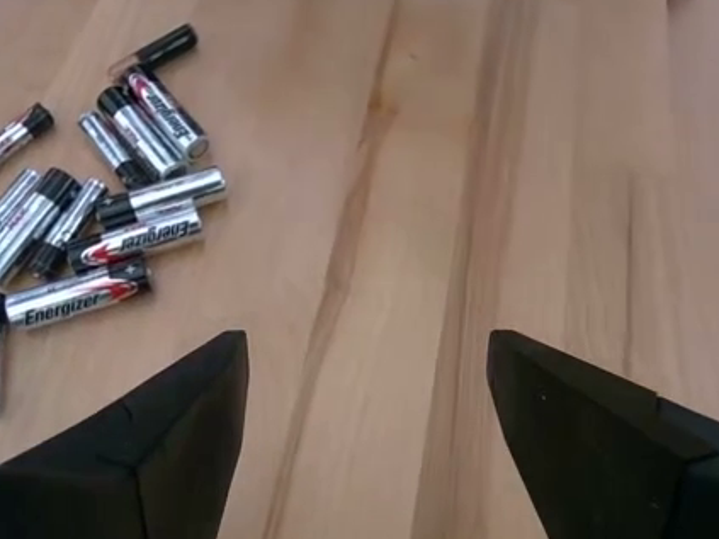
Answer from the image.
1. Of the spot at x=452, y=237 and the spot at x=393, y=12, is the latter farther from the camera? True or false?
True
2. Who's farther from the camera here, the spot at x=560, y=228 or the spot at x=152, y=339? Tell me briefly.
Probably the spot at x=560, y=228.
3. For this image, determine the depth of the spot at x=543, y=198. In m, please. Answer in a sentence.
That's 0.247 metres.
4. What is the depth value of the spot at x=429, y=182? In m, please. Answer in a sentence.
The depth is 0.242 metres.
